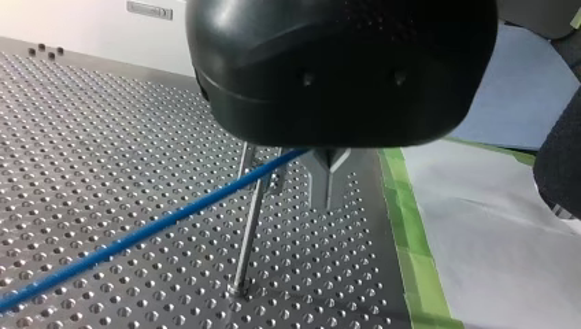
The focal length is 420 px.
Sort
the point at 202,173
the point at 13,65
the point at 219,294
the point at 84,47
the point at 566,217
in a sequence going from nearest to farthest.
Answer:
the point at 219,294 < the point at 202,173 < the point at 13,65 < the point at 566,217 < the point at 84,47

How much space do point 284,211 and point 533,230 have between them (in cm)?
35.4

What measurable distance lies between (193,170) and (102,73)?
0.969ft

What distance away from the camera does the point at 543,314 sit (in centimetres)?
41.7

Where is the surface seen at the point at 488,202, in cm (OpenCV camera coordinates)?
(27.8, 3.6, 60.2)

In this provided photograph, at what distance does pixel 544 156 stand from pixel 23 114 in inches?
30.94

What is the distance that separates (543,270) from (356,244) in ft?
0.768

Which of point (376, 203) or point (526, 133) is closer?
point (376, 203)

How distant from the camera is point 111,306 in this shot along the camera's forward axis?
1.019ft

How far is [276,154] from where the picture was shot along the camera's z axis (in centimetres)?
56.3

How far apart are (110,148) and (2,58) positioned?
29.9 cm

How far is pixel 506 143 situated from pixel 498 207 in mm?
259

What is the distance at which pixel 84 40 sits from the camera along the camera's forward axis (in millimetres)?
860

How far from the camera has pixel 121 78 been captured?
0.655 meters

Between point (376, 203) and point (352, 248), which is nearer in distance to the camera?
point (352, 248)

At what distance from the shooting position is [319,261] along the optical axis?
0.403 m

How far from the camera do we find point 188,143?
53.8cm

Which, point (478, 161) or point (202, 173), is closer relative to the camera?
point (202, 173)

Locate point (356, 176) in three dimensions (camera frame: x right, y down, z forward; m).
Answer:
(0.083, -0.002, 0.561)

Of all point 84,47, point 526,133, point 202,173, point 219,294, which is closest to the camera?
point 219,294

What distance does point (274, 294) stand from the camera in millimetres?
355

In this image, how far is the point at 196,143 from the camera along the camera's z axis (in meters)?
0.540

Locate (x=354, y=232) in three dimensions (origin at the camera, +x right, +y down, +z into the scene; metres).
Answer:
(0.064, 0.060, 0.453)
